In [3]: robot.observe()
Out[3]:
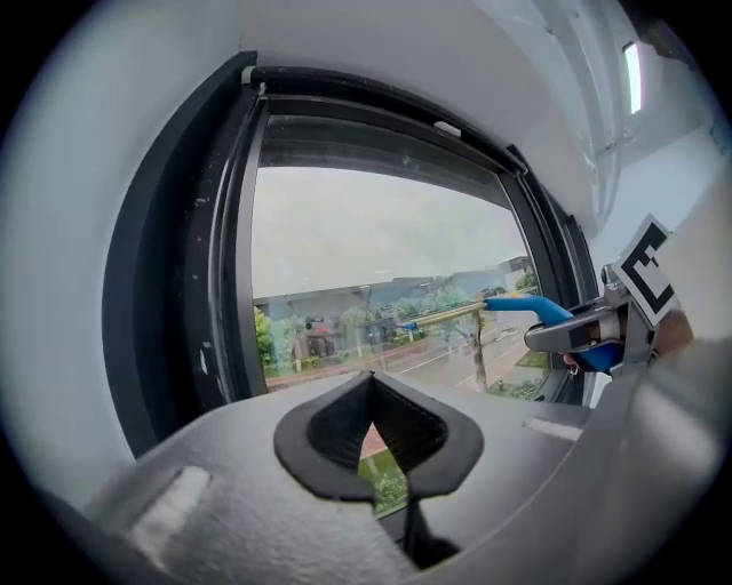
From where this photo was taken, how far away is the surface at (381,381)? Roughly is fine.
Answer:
91 mm
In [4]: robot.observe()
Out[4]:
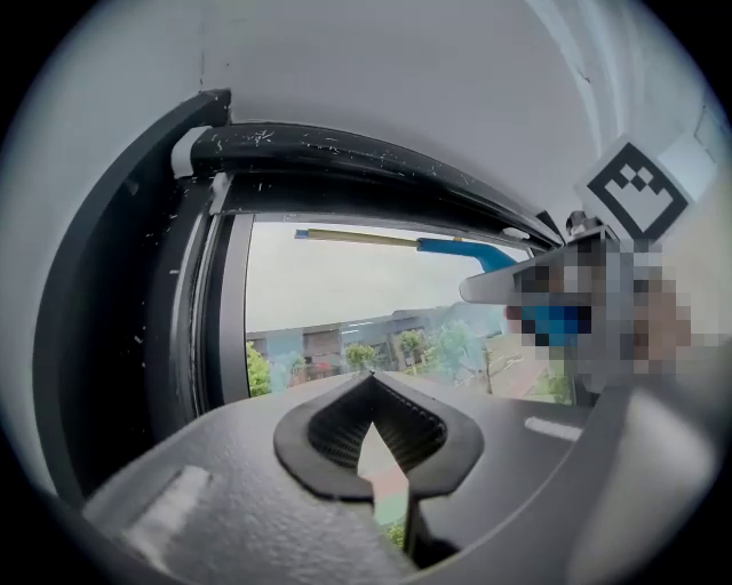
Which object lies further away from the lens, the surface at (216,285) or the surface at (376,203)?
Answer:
the surface at (376,203)
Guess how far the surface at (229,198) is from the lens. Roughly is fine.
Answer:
86 mm
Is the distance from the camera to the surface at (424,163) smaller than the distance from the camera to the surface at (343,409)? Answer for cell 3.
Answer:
no
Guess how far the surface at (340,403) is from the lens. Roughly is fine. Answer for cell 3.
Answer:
72 mm
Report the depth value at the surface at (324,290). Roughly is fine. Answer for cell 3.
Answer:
237 mm
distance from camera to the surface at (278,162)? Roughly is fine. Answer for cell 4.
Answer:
91 mm
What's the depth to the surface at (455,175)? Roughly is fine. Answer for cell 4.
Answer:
147 mm
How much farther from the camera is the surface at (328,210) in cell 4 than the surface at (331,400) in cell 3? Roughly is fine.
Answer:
46 mm
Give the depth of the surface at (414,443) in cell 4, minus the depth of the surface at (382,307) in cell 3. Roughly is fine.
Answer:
-193 mm
